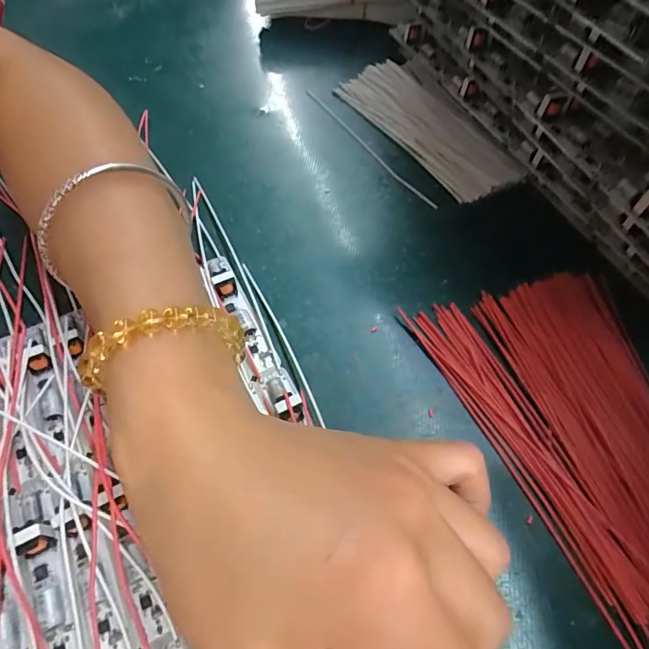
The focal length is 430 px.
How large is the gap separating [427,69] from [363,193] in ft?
0.378

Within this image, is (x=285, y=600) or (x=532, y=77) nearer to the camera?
(x=285, y=600)

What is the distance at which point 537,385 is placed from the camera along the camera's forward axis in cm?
19.8

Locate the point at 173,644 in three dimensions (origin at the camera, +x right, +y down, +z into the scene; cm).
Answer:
(-5.3, 11.1, 15.0)

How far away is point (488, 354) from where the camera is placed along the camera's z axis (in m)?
0.206

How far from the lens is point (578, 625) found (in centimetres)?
15.7

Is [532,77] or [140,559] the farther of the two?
[532,77]

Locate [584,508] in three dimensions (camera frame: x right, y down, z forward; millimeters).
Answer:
(101, 71, 168)

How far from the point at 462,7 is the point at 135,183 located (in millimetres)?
219

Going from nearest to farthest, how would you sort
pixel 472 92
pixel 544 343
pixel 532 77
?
pixel 544 343 → pixel 532 77 → pixel 472 92

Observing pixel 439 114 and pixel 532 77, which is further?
pixel 439 114

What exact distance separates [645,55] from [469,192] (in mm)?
99

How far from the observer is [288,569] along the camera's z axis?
0.324 feet

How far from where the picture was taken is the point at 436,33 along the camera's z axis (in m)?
0.292

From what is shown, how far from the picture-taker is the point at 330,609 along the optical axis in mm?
93

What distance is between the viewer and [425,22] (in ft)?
0.971

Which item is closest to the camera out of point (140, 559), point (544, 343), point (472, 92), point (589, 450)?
point (140, 559)

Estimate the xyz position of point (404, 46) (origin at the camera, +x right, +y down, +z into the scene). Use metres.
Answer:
(0.058, -0.203, 0.317)

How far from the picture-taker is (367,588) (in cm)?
9.3

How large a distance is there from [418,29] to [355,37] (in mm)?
59

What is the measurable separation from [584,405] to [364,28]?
320 millimetres

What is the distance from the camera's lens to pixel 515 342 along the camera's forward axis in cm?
20.8

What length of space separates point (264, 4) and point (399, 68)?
0.120m
